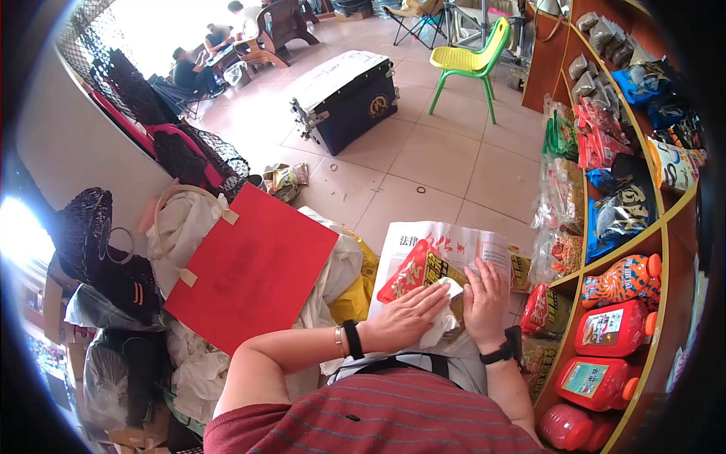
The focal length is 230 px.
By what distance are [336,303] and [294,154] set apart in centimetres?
94.0

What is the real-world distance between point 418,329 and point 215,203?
2.236 ft

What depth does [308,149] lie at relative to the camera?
1337 mm

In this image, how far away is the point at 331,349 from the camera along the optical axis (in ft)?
1.096

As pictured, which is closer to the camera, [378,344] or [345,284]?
[378,344]

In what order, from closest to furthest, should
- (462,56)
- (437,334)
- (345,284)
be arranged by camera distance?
(437,334) < (345,284) < (462,56)

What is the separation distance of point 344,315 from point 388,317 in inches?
16.52

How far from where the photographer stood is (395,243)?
1.600 ft

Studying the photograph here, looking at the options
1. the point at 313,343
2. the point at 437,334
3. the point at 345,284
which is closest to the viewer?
the point at 313,343

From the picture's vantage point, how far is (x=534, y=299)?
1.816ft

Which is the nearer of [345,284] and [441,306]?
[441,306]

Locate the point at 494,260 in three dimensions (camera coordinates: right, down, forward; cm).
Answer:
(27.9, 8.6, 42.2)

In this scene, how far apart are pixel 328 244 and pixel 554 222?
2.718 ft

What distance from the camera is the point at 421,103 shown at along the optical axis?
132.3 cm

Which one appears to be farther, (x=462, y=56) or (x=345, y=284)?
(x=462, y=56)

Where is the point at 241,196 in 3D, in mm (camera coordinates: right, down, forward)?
(-384, -74, 683)

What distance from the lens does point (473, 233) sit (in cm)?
44.6

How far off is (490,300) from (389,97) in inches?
46.36

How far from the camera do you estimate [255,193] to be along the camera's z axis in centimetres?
69.7

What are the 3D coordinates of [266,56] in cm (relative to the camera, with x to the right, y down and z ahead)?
(-103.1, -178.8, 193.9)

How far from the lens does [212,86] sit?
2.302 meters

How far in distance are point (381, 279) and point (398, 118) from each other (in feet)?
3.570

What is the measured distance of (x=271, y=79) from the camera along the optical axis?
6.724 feet
